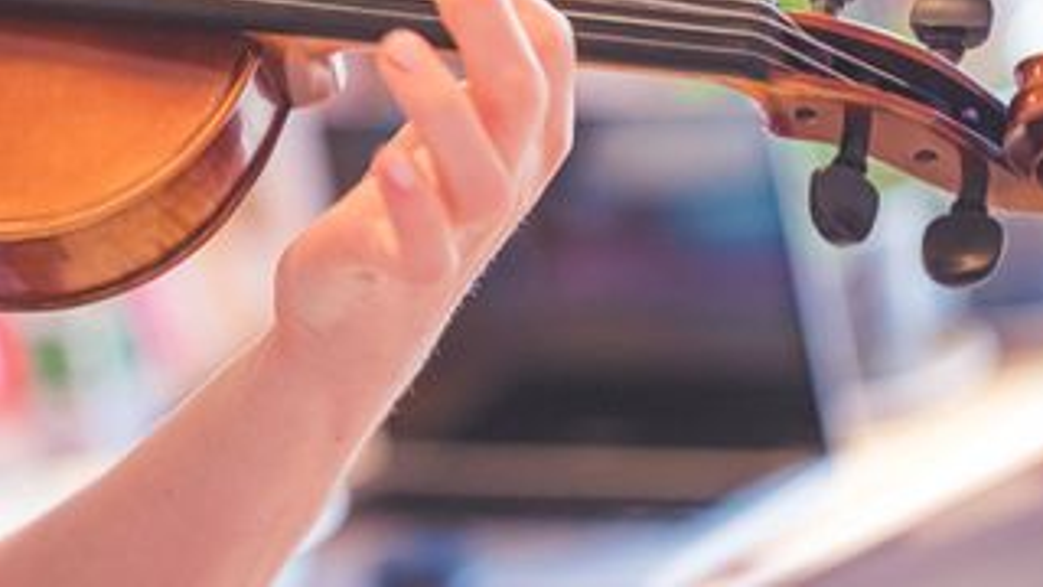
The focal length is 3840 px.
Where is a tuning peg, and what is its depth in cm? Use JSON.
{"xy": [845, 187], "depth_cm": 94.5}
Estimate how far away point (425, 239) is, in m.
0.904
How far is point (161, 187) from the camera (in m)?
0.918
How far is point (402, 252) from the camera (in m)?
0.909
